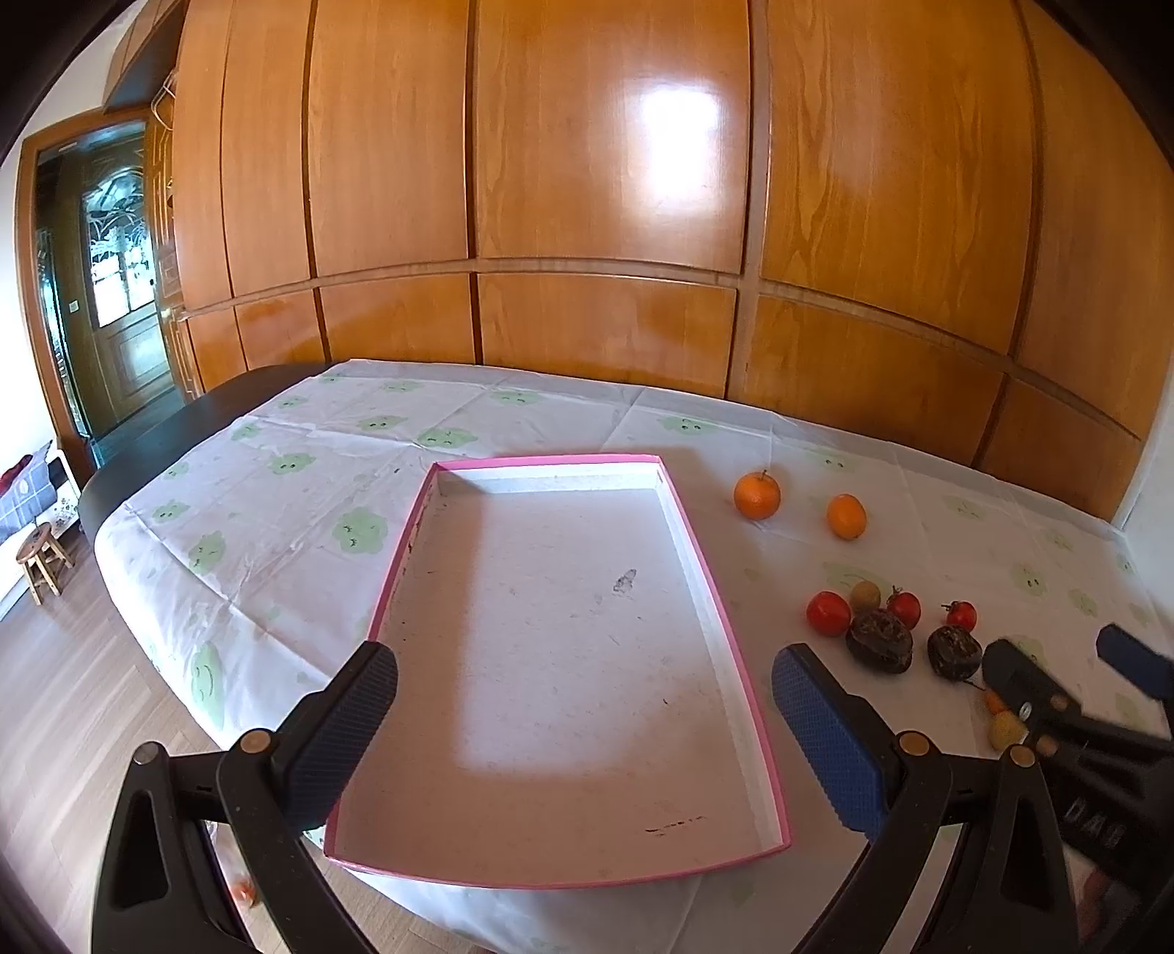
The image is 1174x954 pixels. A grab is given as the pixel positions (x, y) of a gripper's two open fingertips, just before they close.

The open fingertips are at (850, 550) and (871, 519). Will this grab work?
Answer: No

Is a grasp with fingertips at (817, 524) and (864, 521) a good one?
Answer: Yes

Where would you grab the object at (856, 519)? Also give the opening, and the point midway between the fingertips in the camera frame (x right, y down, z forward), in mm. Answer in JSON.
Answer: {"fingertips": [[814, 510], [872, 539]], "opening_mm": 60, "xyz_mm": [224, 11, 342]}

